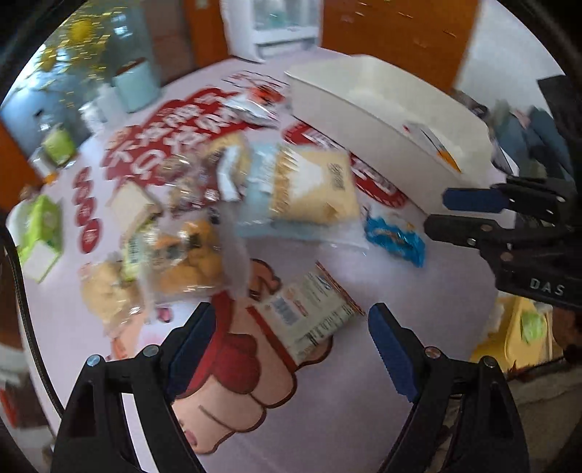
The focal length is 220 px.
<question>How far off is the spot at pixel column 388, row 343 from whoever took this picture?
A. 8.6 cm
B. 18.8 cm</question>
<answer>A.</answer>
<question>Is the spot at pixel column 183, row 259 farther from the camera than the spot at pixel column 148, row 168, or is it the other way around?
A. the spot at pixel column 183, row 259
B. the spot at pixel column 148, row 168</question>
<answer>B.</answer>
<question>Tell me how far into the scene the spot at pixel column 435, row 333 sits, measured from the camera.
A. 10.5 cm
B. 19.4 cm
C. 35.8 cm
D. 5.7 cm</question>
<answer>B.</answer>
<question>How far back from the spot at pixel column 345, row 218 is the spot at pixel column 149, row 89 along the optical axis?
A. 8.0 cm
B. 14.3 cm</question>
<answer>B.</answer>
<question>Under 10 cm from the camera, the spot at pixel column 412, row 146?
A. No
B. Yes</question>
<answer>A.</answer>
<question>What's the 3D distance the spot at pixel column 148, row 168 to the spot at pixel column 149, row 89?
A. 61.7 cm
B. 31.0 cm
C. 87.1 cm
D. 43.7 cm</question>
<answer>B.</answer>
